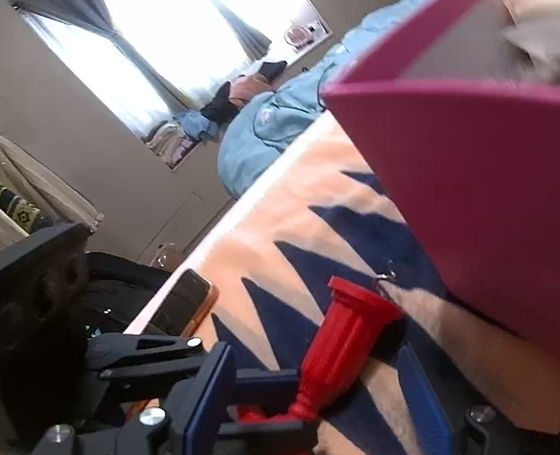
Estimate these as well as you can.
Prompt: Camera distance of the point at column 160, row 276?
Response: Around 1470 mm.

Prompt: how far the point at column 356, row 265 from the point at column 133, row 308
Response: About 1182 mm, straight-line.

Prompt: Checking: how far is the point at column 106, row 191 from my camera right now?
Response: The depth is 1878 mm.

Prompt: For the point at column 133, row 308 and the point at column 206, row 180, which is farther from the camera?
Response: The point at column 206, row 180 sits farther back.

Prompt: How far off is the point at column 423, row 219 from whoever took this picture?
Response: I'd estimate 96 mm.

